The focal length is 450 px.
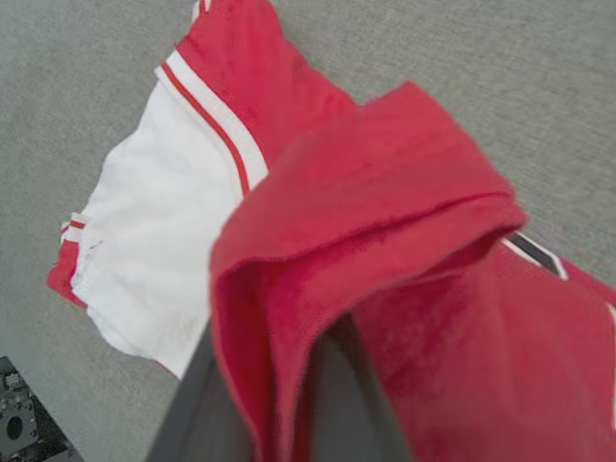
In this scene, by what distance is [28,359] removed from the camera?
0.896 ft

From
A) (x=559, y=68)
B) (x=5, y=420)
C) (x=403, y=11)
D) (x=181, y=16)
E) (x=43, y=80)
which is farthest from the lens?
(x=5, y=420)

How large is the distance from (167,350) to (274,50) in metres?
0.15

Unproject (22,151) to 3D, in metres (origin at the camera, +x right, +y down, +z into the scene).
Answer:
(-0.200, -0.055, 0.292)

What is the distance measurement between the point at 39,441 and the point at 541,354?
0.53m

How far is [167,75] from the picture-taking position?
0.690 ft

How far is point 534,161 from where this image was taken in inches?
7.22

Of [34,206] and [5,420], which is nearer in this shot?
[34,206]

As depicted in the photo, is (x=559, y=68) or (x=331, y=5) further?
(x=331, y=5)

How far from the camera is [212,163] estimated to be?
0.21 meters

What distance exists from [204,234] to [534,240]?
13.6 centimetres

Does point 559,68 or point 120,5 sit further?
point 120,5

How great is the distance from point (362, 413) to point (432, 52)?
18.2 cm

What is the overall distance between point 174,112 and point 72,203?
105 millimetres

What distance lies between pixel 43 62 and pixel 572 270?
13.32 inches

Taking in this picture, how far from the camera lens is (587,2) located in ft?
0.62

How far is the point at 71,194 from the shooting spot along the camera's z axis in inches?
10.53

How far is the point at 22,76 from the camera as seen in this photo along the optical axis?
0.995 feet

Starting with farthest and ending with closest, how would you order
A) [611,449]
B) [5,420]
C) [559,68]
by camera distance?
1. [5,420]
2. [559,68]
3. [611,449]

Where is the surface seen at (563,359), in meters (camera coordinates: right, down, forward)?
(0.079, 0.040, 0.150)

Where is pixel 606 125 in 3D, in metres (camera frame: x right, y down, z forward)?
(0.113, -0.040, 0.178)

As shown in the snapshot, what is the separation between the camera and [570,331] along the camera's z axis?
0.510 feet

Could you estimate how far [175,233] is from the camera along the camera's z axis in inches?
8.37
